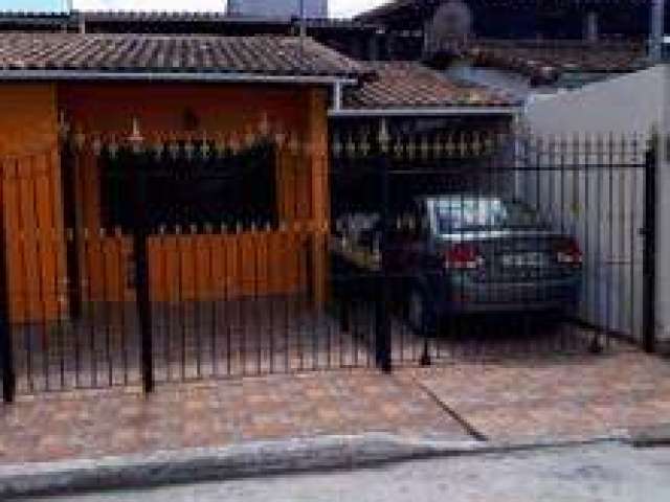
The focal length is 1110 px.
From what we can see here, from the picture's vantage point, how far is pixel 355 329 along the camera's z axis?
11.4 meters

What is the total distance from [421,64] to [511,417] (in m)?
11.0

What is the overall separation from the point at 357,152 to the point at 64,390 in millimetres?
6729

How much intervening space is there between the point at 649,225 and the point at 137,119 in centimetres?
650

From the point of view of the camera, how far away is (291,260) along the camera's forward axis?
46.2 feet

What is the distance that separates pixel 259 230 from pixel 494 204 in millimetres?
3828

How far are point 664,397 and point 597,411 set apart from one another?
0.69 m

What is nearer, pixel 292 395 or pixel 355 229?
pixel 292 395

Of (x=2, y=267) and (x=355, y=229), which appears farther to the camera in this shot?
(x=355, y=229)

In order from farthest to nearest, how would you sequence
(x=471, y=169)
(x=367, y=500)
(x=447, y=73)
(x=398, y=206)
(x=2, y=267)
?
(x=447, y=73)
(x=398, y=206)
(x=471, y=169)
(x=2, y=267)
(x=367, y=500)

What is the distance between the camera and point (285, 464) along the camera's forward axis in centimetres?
700

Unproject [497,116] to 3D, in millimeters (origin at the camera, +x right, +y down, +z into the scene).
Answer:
(2009, -1660, 13727)

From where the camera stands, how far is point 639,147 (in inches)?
398

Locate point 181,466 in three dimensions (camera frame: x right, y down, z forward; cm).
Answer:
(-95, 134, 690)

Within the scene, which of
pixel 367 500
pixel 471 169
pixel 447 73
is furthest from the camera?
pixel 447 73

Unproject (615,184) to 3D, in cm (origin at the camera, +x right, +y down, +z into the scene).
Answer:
(268, -64, 1063)

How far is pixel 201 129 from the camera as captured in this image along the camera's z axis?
13680 mm

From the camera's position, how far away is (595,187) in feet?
35.9

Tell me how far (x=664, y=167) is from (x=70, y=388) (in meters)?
5.38

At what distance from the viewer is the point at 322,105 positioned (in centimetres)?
1306

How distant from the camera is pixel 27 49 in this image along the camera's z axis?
1290 centimetres

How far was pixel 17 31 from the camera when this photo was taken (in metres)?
17.5

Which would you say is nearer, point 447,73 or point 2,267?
point 2,267
